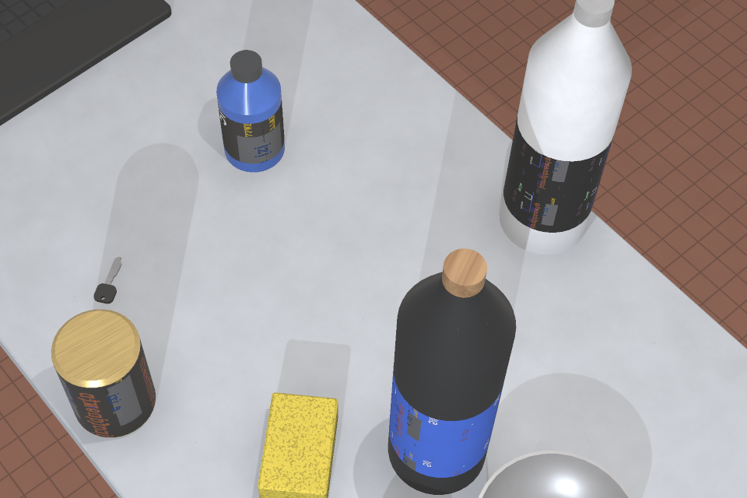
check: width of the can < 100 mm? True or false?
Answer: True.
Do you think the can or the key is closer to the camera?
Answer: The can.
